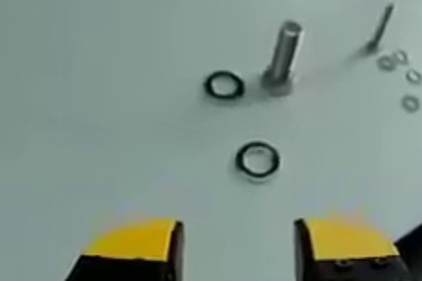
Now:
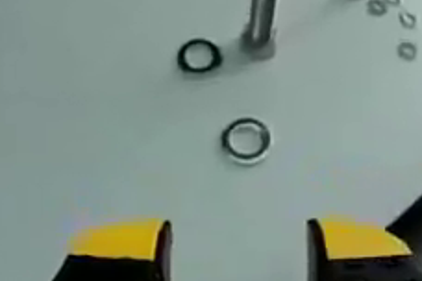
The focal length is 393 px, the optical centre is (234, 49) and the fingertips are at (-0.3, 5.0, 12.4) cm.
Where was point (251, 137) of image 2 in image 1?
[263, 159]
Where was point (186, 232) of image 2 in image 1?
[193, 235]
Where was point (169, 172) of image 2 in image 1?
[184, 185]
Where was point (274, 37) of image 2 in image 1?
[293, 78]
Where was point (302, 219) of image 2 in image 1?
[291, 221]
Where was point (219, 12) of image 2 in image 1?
[245, 51]
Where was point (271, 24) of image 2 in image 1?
[290, 63]
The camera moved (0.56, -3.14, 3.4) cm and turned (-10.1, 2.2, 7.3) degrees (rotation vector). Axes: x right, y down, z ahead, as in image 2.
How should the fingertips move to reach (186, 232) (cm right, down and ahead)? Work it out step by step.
In image 1: (193, 235)
Lens distortion: large, but it has little effect on this depth
With the camera's turn undone = (193, 235) rotated by (10.1, -2.2, -7.3) degrees = (199, 161)
Shift in y = 161 - 232 = -71 px
Pixels from centre = 161 - 49 = 112 px
Depth = (focal length * move down - pixels from centre * move ahead) / shift = (393 * (-3.14) - 112 * 3.4) / (-71) = (-1234.02 - 380.8) / (-71) = -1614.82 / (-71) = 22.7 cm
Right of the camera ≈ -3.0 cm
Down from the camera ≈ 11.5 cm
Offset = (right, down, depth) - fingertips = (-3.0, 11.5, 22.7) - (-0.3, 5.0, 12.4) = (-2.7, 6.5, 10.3) cm
Would the fingertips close on that exact spot? no
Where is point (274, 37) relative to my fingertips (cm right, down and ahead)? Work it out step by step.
In image 1: (293, 78)
Lens distortion: small
With the camera's turn undone = (293, 78) rotated by (10.1, -2.2, -7.3) degrees = (277, 2)
Shift in y = 2 - 37 = -35 px
Pixels from centre = 2 - 49 = -47 px
Depth = (focal length * move down - pixels from centre * move ahead) / shift = (393 * (-3.14) - (-47) * 3.4) / (-35) = (-1234.02 - (-159.8)) / (-35) = -1074.22 / (-35) = 30.7 cm
Right of the camera = (x - centre x) * depth / focal length = (274 - 234) * 30.7 / 393 = 3.1 cm
Down from the camera = (y - centre y) * depth / focal length = (37 - 49) * 30.7 / 393 = -0.9 cm
Offset = (right, down, depth) - fingertips = (3.1, -0.9, 30.7) - (-0.3, 5.0, 12.4) = (3.4, -5.9, 18.3) cm
Would the fingertips close on that exact spot? no
